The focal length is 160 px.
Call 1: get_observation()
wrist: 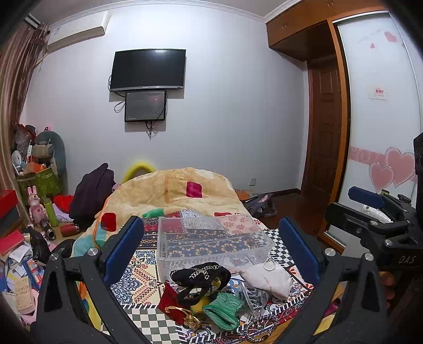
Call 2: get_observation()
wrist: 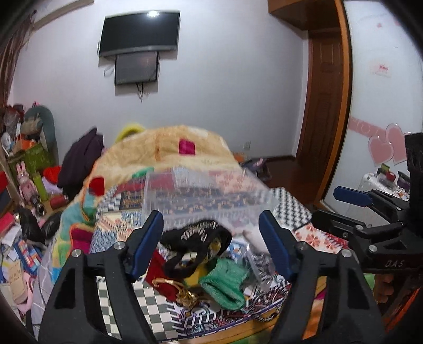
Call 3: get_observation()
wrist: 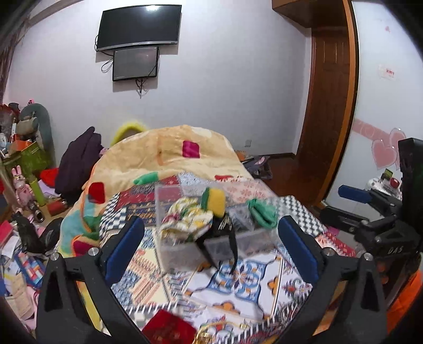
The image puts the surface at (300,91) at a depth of 1.79 meters.
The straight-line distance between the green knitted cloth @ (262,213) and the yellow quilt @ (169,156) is 0.54 meters.
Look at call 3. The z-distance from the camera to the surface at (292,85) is 1.70 meters.
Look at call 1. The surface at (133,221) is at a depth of 0.10 meters.
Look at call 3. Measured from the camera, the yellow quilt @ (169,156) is 0.70 meters away.
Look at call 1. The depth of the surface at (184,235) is 0.44 meters.
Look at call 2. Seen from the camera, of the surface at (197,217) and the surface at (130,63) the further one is the surface at (130,63).
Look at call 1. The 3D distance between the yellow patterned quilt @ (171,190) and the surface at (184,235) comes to 0.39 meters.
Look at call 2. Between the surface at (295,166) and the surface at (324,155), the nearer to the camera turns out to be the surface at (324,155).
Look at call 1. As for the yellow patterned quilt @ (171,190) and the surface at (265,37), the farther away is the surface at (265,37).
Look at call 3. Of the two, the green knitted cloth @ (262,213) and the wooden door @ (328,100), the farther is the wooden door.
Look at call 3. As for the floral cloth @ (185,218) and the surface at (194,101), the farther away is the surface at (194,101).
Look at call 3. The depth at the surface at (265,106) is 1.72 meters.
